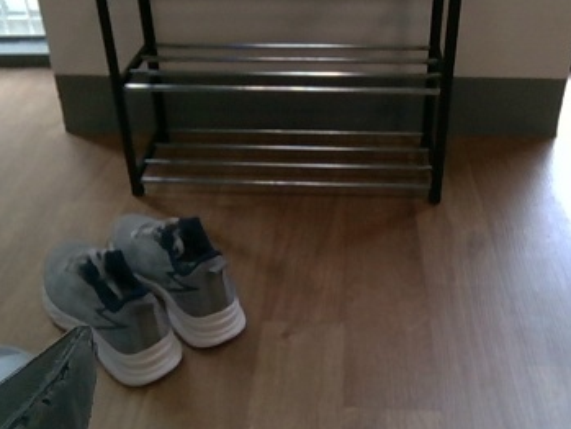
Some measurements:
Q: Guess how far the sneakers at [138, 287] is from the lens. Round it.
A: It's about 78 cm away.
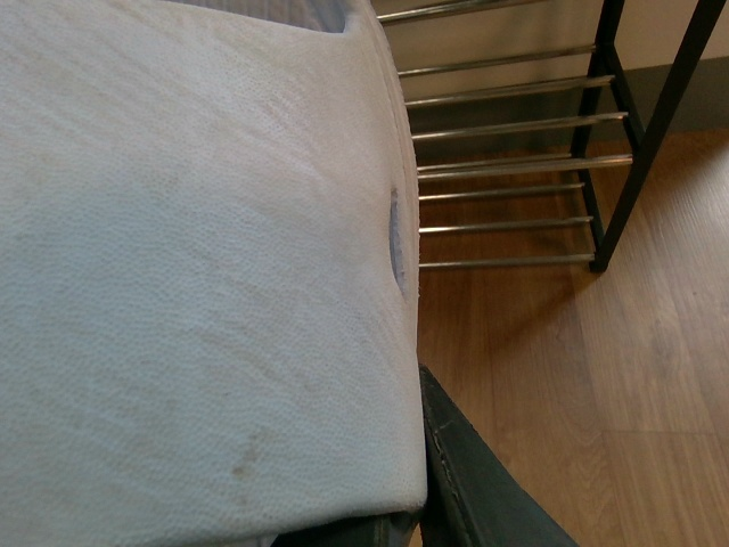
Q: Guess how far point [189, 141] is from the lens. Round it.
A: It's about 6 cm away.
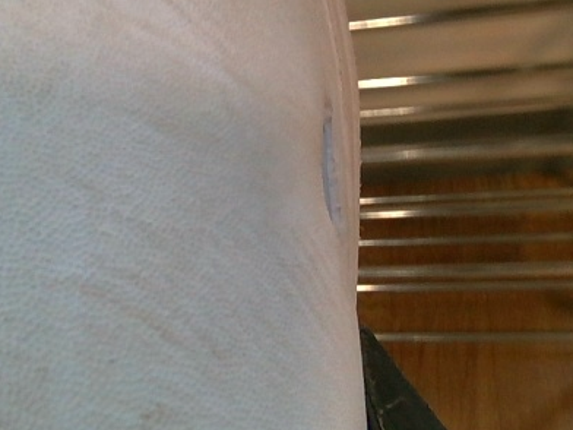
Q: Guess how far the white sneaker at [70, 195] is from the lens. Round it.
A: It's about 6 cm away.
